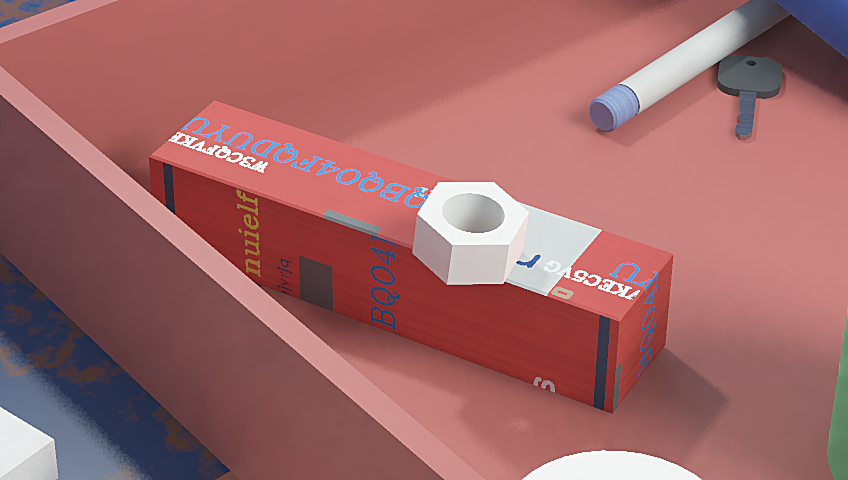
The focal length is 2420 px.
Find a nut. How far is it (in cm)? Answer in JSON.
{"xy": [470, 233], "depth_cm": 77.7}
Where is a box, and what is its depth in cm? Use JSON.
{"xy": [368, 271], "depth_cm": 81.8}
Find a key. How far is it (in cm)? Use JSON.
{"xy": [748, 86], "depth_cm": 94.9}
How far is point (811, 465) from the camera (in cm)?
77.7
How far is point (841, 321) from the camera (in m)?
0.837
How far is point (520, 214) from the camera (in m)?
0.787
